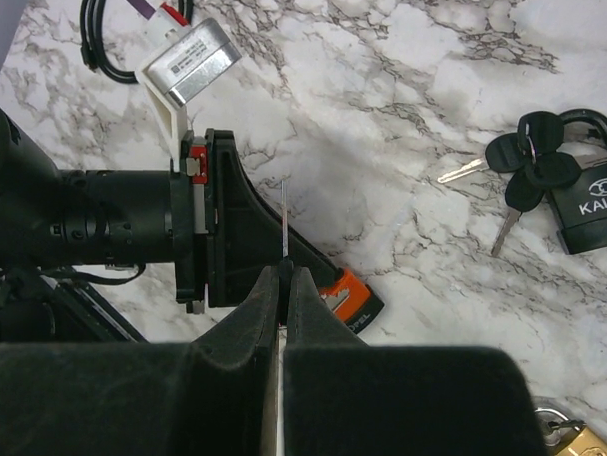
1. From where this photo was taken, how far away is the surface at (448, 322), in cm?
28.6 cm.
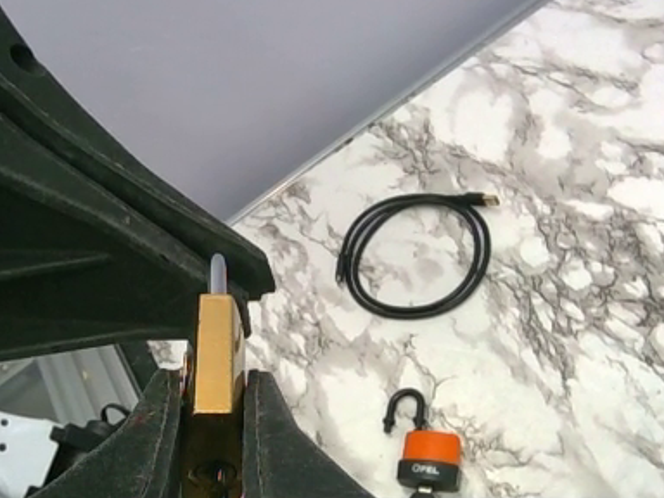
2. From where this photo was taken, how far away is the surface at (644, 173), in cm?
63.7 cm.
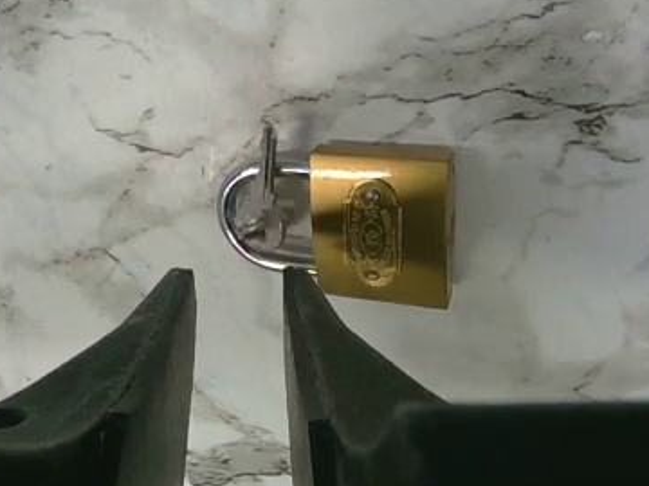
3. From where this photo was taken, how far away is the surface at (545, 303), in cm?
16.8 cm.
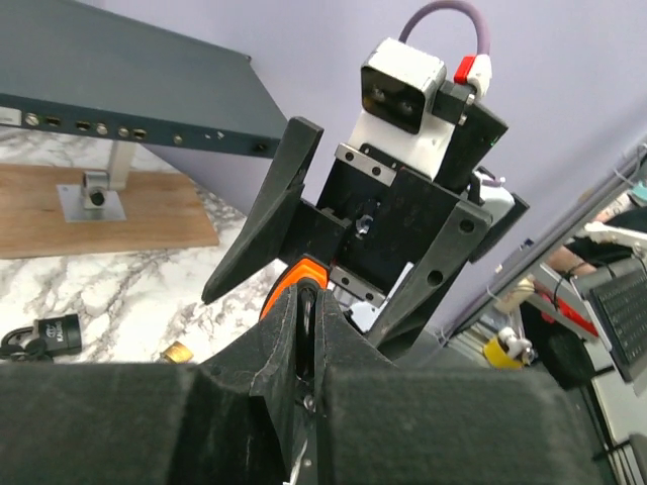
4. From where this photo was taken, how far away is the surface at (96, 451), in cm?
3.0 cm.
